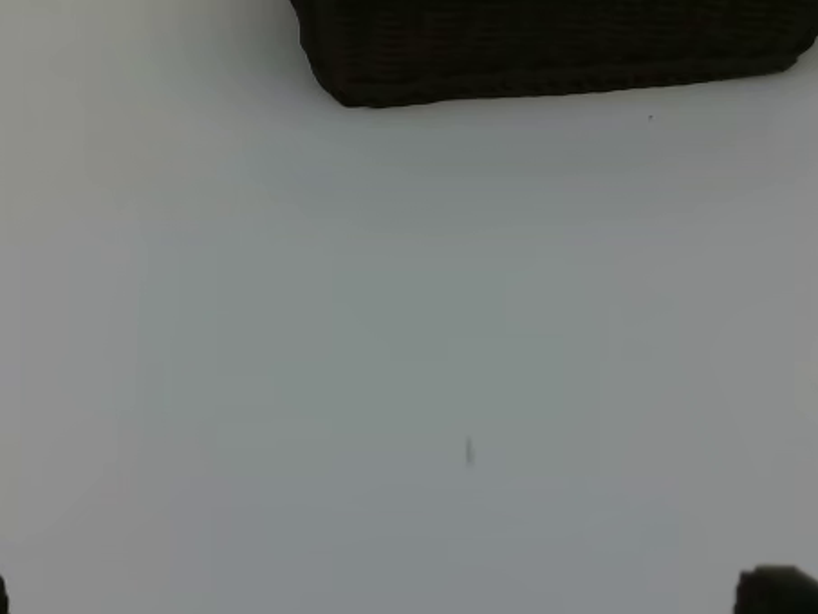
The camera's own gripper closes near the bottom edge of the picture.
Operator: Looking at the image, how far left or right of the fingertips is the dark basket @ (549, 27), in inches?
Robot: 3.5 to the right
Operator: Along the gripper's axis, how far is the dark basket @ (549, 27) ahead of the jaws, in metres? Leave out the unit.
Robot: 0.394
